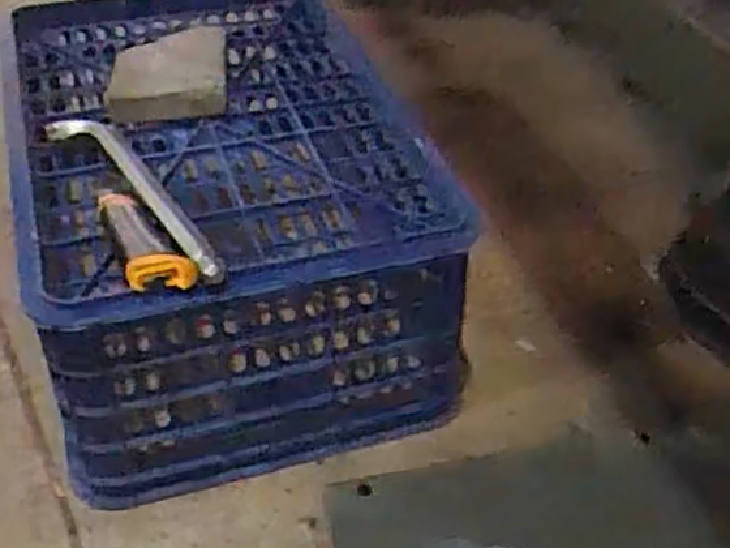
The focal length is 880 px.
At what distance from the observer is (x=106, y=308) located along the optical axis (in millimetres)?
559

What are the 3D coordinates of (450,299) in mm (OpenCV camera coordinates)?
(62, 19, 644)

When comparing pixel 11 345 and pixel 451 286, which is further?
pixel 11 345

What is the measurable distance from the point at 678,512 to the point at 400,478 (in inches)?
8.28

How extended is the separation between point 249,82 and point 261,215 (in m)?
0.193

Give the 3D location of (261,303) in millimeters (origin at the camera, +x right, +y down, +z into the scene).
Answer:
(-69, 20, 588)

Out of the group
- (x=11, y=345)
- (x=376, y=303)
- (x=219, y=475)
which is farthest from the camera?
(x=11, y=345)

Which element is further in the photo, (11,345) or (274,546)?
(11,345)

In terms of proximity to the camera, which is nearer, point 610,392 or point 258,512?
point 258,512

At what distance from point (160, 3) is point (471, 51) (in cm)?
39.2

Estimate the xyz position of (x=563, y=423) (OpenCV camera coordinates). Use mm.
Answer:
(164, 123, 728)

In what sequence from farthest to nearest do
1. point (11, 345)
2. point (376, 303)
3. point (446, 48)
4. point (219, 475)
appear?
point (446, 48), point (11, 345), point (219, 475), point (376, 303)

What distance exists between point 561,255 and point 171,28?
440 millimetres

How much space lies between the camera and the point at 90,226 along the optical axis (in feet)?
2.102

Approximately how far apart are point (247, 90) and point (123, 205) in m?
0.183

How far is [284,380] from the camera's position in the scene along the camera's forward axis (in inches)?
25.62

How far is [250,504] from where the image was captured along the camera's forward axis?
2.235 feet

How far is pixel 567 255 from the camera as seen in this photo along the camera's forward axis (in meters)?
0.865

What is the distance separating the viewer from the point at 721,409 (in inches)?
27.55

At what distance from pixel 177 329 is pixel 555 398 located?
339mm

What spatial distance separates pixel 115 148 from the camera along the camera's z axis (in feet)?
2.276

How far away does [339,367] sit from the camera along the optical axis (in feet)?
2.167

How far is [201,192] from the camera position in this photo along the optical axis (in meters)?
0.679
